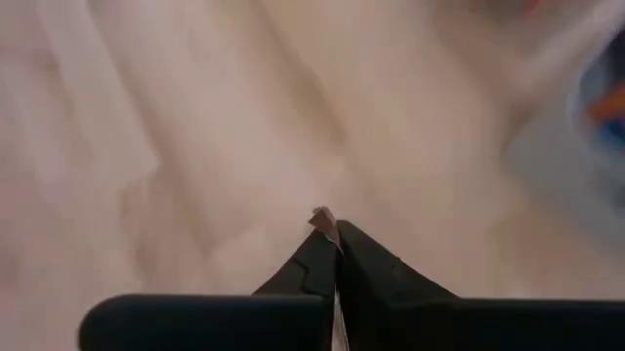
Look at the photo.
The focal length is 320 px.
The camera's distance to the surface at <492, 130> comes out to 0.238 metres.
The range from the camera to the surface at <73, 91> is 0.272 metres.
A straight line from the surface at <424, 267> to the surface at <148, 78> would be 0.267 metres long.
Looking through the camera, the surface at <254, 287> is about 0.224 metres away.
